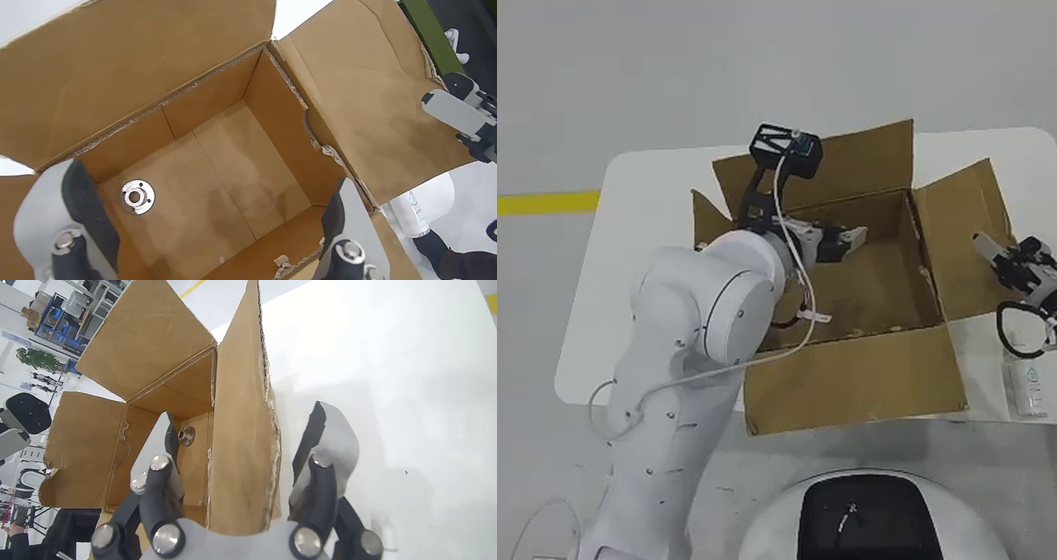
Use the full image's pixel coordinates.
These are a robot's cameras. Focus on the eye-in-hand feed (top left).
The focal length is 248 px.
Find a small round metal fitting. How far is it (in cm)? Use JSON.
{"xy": [138, 197], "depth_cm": 41.3}
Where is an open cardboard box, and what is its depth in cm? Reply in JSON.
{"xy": [124, 37], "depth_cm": 19.6}
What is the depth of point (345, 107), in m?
0.280
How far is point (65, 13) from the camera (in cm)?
15.8
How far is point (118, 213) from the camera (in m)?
0.407
